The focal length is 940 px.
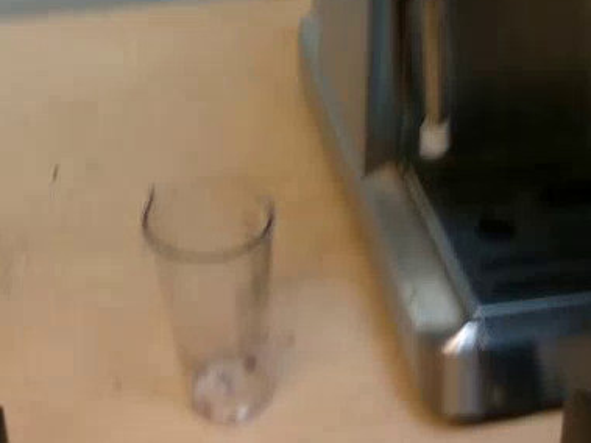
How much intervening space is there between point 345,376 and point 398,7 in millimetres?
172

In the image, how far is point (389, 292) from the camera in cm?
44.5

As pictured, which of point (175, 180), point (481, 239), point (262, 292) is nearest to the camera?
point (262, 292)

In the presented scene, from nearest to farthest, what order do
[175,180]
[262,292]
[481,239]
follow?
1. [262,292]
2. [481,239]
3. [175,180]

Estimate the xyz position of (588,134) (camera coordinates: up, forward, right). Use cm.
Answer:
(4.4, 49.7, 15.1)

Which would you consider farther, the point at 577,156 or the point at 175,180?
the point at 175,180

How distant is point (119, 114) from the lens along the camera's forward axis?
0.620m

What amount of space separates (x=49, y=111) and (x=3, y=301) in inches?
7.03

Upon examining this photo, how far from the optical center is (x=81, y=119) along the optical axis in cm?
61.7

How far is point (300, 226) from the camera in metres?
0.530

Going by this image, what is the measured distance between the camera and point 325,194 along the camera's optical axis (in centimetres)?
55.2

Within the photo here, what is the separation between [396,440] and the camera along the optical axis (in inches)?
16.45

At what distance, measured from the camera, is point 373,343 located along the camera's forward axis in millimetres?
462

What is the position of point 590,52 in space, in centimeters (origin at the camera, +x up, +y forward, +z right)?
(8.1, 46.6, 14.1)

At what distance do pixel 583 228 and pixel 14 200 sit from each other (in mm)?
318

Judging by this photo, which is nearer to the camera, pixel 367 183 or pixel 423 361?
pixel 423 361

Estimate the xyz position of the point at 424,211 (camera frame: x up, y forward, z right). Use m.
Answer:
(0.005, 0.454, 0.062)

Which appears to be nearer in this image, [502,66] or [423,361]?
[423,361]

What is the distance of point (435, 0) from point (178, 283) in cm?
16.4

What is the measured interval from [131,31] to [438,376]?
0.409 meters

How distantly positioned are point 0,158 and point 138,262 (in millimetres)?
139

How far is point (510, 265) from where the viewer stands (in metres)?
0.423

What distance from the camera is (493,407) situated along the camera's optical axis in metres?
0.411
